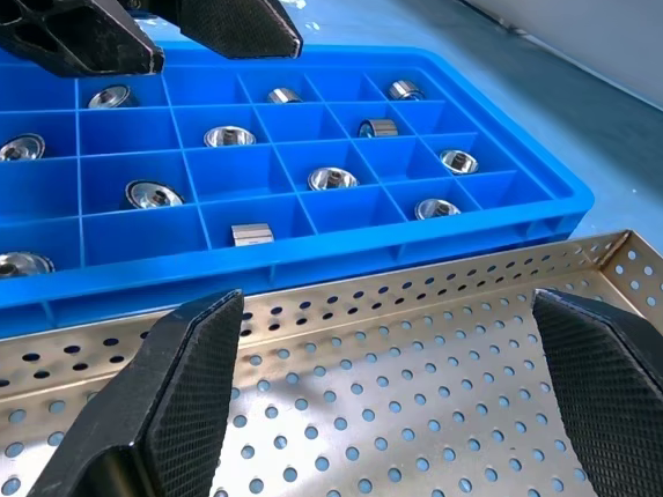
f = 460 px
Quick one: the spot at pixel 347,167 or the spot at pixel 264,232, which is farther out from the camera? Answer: The spot at pixel 347,167
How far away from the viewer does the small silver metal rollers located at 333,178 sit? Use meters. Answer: 0.297 meters
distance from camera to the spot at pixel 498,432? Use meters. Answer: 0.225 meters
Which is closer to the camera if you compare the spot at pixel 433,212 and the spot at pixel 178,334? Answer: The spot at pixel 178,334
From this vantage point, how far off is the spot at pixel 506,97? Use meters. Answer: 0.526 meters
